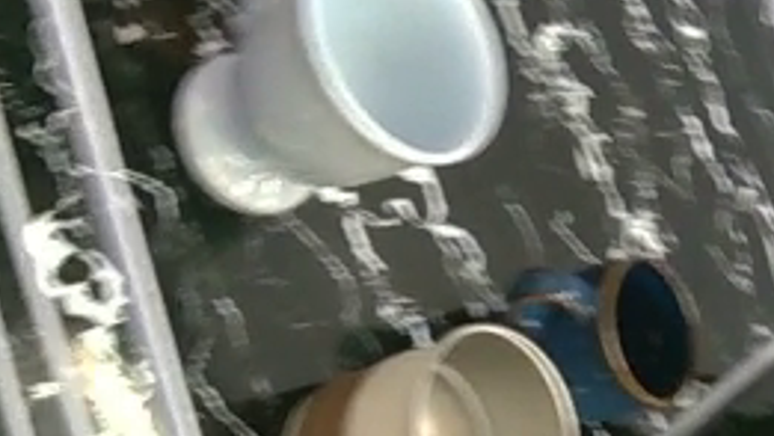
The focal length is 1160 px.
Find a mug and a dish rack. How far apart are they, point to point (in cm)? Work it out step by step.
Mug: pixel (357, 19), depth ≈ 41.4 cm
Dish rack: pixel (60, 369), depth ≈ 38.5 cm
Offset across the image ≈ 15.8 cm
Depth offset = 41.4 - 38.5 = 2.9 cm
Total distance = √(offset across the image² + depth offset²) = √(15.8² + 2.9²) = 16.1 cm
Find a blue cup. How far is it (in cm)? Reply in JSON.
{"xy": [615, 324], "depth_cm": 45.7}
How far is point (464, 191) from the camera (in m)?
0.54
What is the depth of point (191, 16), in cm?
44.9
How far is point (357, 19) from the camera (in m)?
0.41
